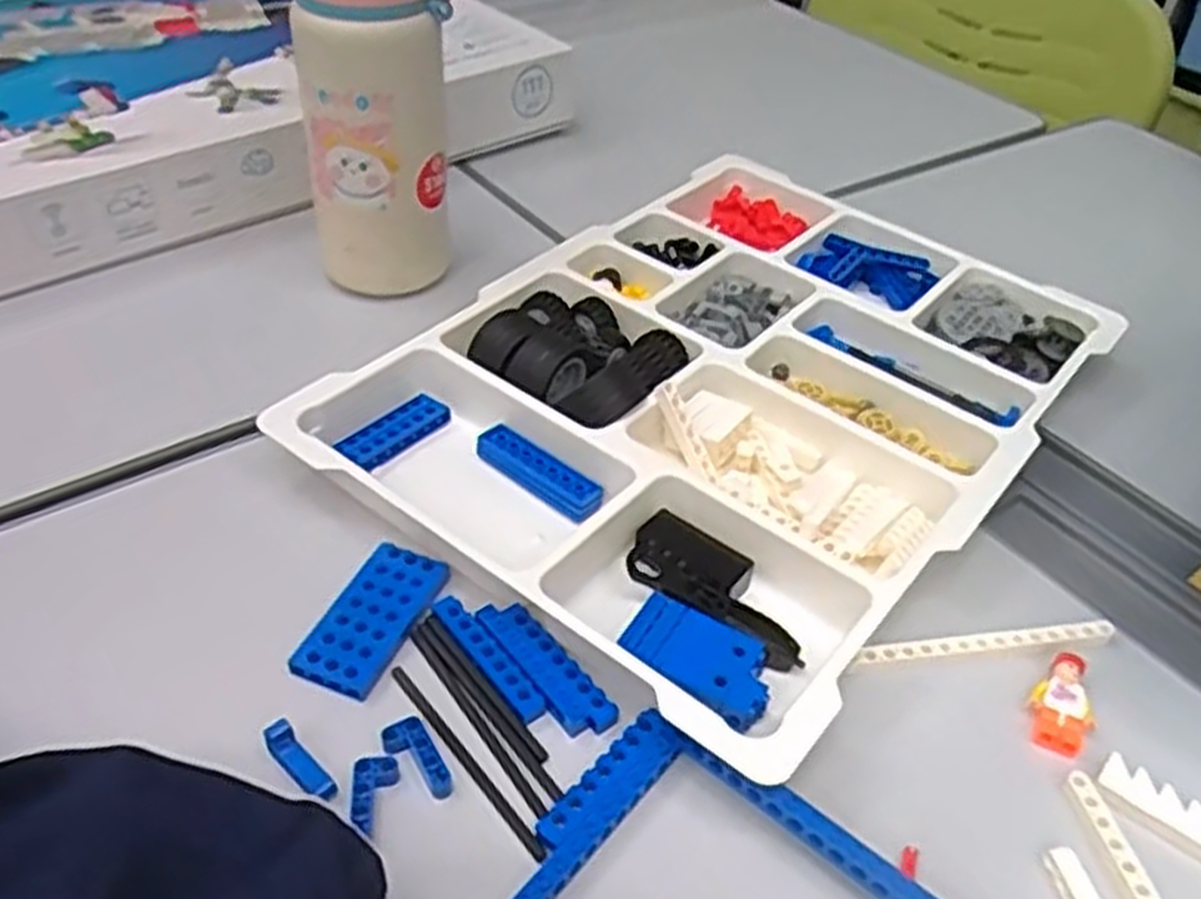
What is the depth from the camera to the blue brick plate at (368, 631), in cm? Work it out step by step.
Opposite edges: (414, 552), (320, 686)
Real size parallel to the image plane ≈ 6.4 cm
Apparent size = √((414 - 320)² + (686 - 552)²) = 164 px
Focal length ≈ 1010 px
Distance = focal length · real size / apparent size = 1010 · 6.4 / 164 = 39.4 cm
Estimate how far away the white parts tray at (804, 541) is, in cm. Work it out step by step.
Opposite edges: (264, 409), (785, 781)
Real size parallel to the image plane ≈ 31.7 cm
Apparent size = √((785 - 264)² + (781 - 409)²) = 640 px
Distance = focal length · real size / apparent size = 1010 · 31.7 / 640 = 50.0 cm
